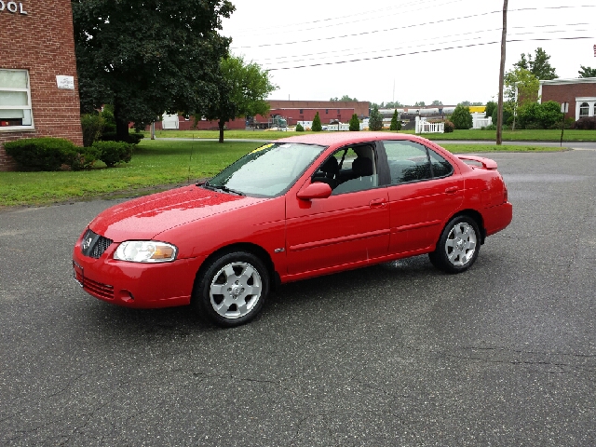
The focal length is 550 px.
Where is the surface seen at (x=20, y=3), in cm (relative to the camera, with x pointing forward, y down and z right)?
(1662, -665, -840)

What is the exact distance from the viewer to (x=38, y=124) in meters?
17.9

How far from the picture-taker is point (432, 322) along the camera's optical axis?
15.3ft

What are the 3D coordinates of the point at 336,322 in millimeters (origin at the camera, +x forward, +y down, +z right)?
(4676, 842, 328)

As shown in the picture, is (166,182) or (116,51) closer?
(166,182)

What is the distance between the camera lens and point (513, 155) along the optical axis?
960 inches

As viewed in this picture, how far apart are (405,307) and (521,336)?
1.05 metres

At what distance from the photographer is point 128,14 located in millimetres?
26531

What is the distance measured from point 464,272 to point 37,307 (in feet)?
14.4

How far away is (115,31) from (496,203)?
2430 cm

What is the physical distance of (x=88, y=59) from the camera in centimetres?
2589

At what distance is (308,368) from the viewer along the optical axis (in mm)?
3814

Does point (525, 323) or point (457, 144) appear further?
point (457, 144)

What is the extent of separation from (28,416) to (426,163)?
14.3ft

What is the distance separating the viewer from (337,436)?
300cm

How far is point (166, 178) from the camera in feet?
48.3

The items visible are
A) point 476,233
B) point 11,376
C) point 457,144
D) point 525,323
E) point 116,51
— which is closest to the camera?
point 11,376

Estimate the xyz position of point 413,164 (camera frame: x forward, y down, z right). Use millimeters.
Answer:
(5816, -625, 1225)

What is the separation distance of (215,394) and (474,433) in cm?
155

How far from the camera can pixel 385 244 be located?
5.45 metres

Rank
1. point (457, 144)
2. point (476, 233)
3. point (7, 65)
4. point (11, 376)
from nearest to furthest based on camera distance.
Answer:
point (11, 376) < point (476, 233) < point (7, 65) < point (457, 144)

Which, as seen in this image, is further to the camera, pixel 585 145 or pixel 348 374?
pixel 585 145

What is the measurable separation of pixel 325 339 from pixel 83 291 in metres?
2.63
